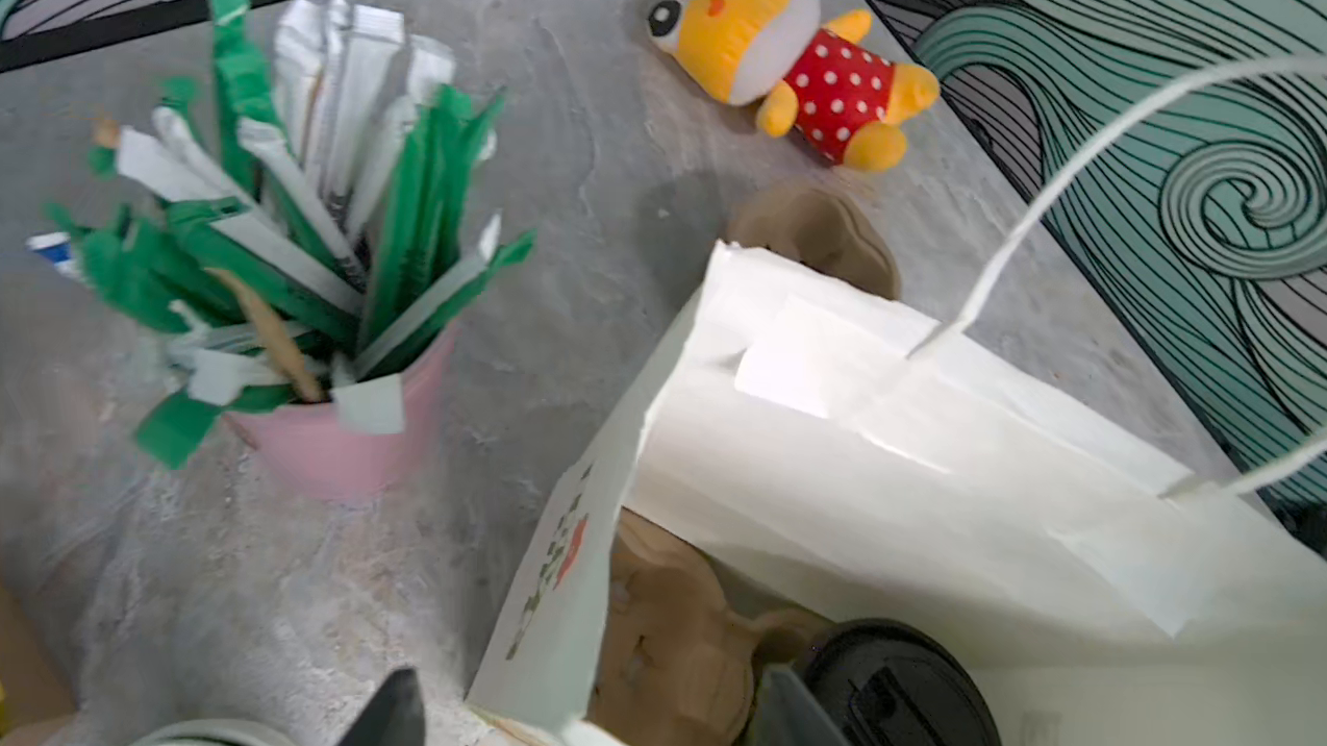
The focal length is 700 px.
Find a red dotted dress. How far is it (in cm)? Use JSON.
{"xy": [844, 80], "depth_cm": 51.7}
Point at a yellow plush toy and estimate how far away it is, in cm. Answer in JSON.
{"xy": [746, 36], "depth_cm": 49.9}
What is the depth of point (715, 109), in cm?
55.5
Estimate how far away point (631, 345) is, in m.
0.455
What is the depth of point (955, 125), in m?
0.620
